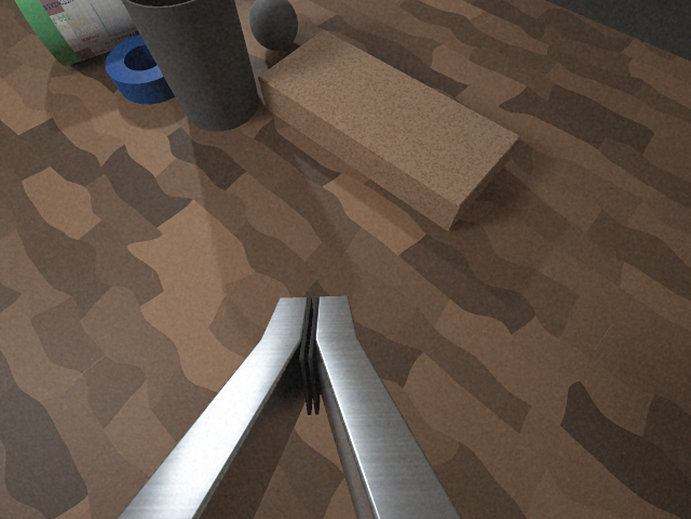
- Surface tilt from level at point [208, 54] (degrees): 89
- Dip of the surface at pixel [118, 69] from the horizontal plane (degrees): 0
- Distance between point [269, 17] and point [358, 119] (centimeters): 12.6
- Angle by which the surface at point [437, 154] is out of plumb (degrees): 90
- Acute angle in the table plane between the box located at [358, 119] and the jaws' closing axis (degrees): 42
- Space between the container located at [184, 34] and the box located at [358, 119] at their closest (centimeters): 0.6
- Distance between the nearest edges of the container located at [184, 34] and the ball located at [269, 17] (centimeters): 3.1
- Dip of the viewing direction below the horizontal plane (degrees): 65
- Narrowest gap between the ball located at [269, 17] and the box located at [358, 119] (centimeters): 2.8
